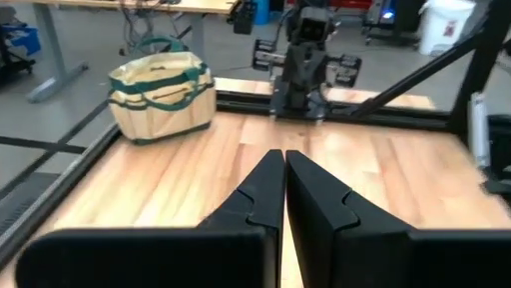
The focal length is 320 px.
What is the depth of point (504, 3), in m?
0.577
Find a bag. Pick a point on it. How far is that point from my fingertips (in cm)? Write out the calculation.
Where the fingertips would meet: pixel (286, 167), depth ≈ 11.0 cm
Bag: pixel (161, 101), depth ≈ 59.6 cm
Forward = object depth - fingertip depth = 59.6 - 11.0 = 48.6 cm
Right of the fingertips ≈ -18.5 cm
Down from the fingertips ≈ -3.6 cm
Distance = √(forward² + right² + down²) = √(48.6² + (-18.5)² + (-3.6)²) = 52.1 cm
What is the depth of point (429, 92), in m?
2.817
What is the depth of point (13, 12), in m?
2.749
